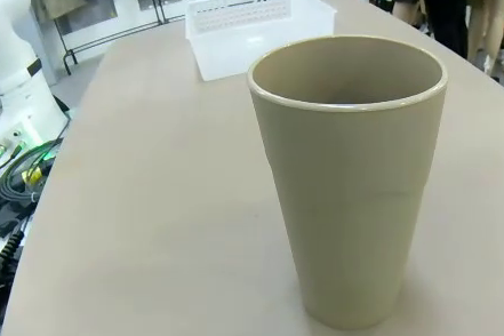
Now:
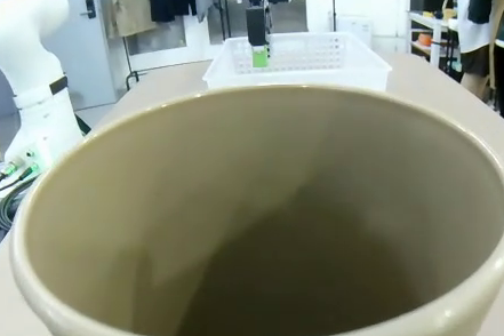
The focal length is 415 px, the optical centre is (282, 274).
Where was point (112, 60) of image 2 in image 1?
[46, 43]
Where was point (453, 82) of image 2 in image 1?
[386, 14]
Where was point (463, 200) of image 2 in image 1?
[408, 70]
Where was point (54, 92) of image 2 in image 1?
[32, 74]
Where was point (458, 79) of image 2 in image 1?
[390, 9]
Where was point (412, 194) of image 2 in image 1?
[384, 74]
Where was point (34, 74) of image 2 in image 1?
[11, 61]
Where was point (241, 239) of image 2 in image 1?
hidden
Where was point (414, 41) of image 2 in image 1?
out of view
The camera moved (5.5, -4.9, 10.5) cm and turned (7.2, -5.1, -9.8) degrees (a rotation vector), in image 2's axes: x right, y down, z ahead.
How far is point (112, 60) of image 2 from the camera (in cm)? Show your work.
In image 1: (46, 43)
Lens distortion: too large to triangulate
Estimated depth ≈ 322.0 cm
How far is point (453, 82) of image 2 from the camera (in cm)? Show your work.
In image 1: (386, 14)
Lens distortion: too large to triangulate
Estimated depth ≈ 61.2 cm
